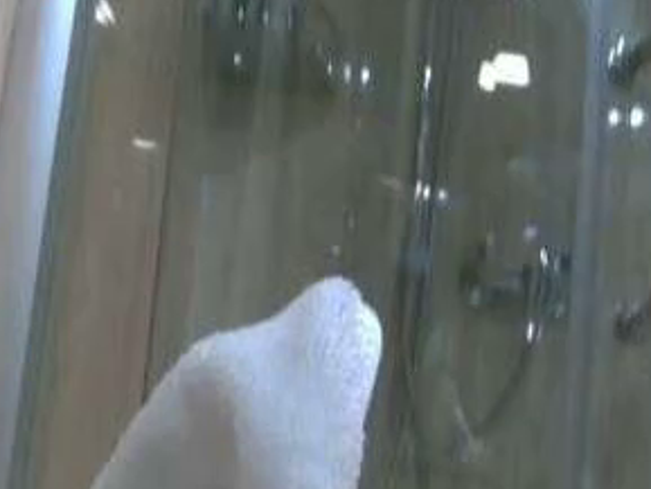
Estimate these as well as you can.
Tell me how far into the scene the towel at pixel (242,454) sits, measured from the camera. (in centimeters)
17.0 centimeters
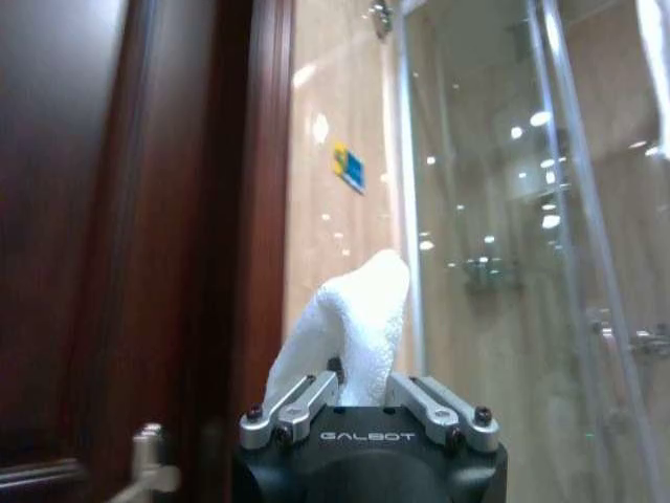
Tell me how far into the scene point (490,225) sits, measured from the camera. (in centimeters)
82.4 centimeters
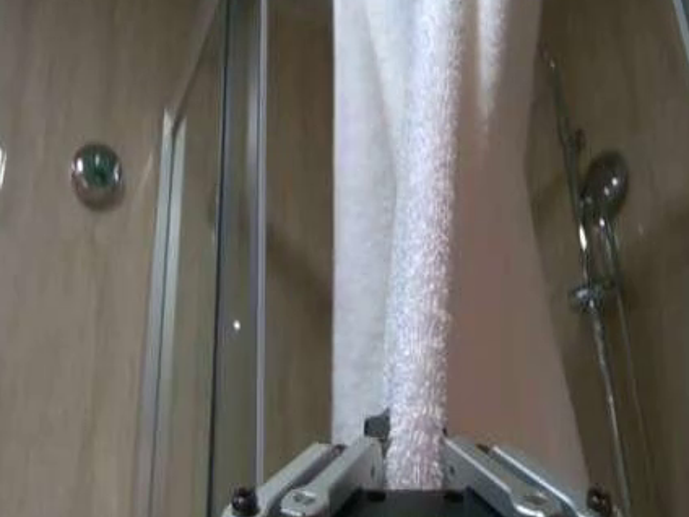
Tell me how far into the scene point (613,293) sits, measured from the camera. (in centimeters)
102.2 centimeters
